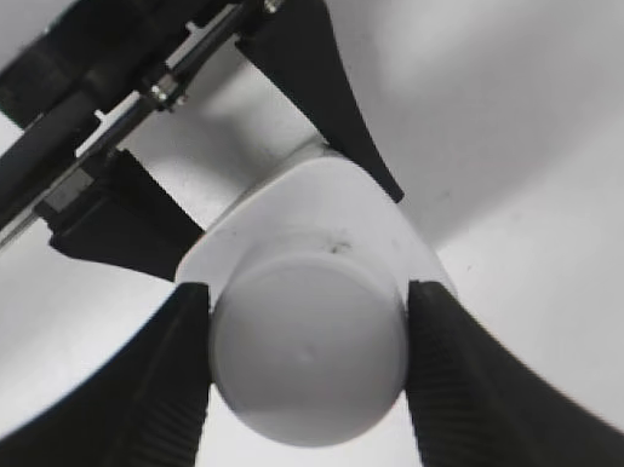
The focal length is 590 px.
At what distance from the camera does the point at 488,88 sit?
21.4 centimetres

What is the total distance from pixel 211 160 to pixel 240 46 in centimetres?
8.0

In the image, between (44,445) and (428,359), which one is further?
(428,359)

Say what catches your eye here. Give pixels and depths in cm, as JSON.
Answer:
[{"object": "white ribbed cap", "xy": [305, 350], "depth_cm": 10.8}]

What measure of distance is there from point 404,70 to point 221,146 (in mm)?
77

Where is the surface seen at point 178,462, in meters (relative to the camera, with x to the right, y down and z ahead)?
(-0.021, 0.036, 0.095)

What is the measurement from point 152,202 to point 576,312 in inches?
6.34

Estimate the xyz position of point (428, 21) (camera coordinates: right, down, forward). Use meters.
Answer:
(0.042, -0.077, 0.212)

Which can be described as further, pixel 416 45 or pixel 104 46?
pixel 416 45

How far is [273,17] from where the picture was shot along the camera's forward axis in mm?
152

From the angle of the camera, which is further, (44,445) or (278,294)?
(278,294)

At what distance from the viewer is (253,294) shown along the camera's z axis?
0.352 ft

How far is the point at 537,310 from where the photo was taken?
0.230 m

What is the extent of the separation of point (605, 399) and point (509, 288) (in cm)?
5.7

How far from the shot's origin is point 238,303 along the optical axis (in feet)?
0.354

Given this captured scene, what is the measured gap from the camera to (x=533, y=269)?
0.227 meters

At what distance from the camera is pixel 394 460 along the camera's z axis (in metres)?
0.251

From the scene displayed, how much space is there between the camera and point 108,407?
0.078 m
